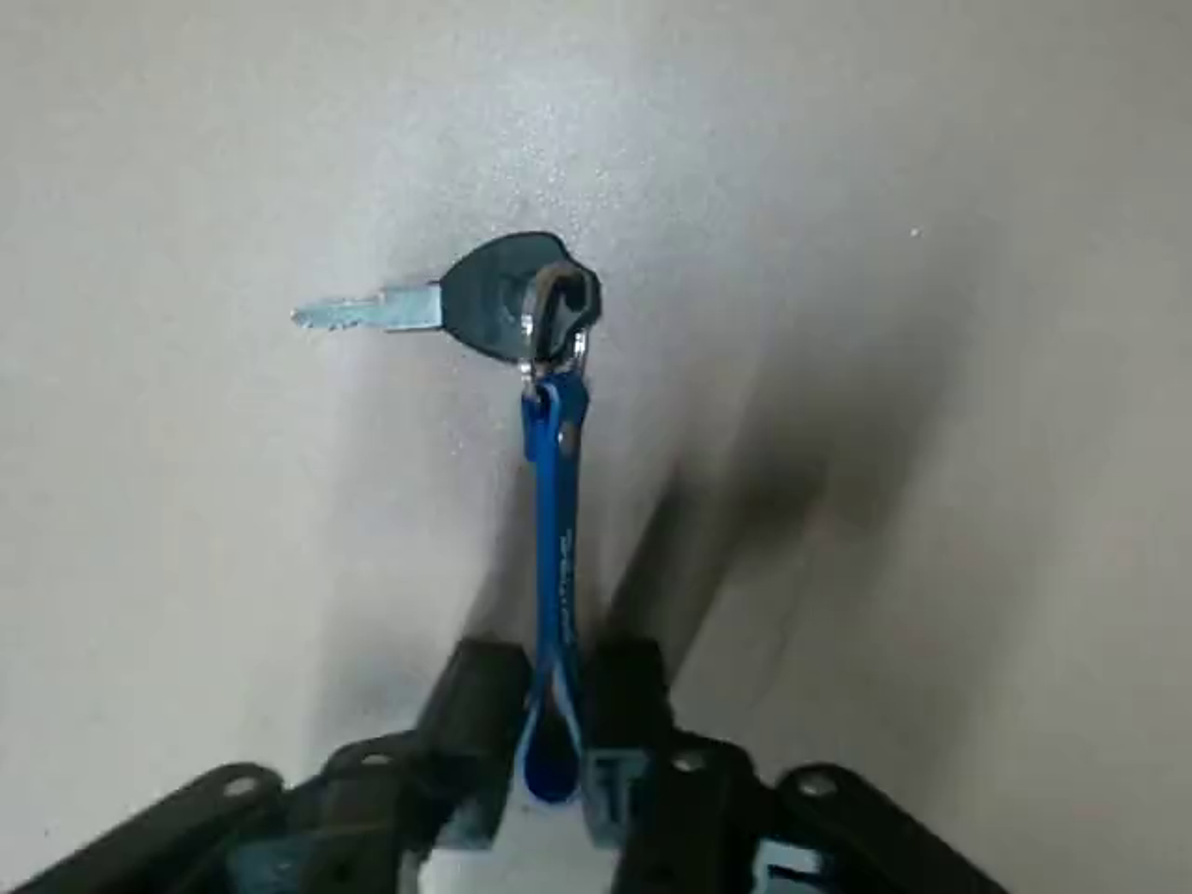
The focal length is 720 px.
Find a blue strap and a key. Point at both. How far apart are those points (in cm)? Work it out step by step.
Blue strap: at (552, 414), depth: about 14.9 cm
Key: at (477, 298), depth: about 15.1 cm
Gap across the image: about 2.9 cm
Depth gap = 15.1 - 14.9 = 0.2 cm
Straight-line distance = sqrt(gap across the image^2 + depth gap^2) = sqrt(2.9^2 + 0.2^2) = 2.9 cm
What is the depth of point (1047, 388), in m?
0.158
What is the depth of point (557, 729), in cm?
16.5
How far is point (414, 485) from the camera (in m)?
0.163
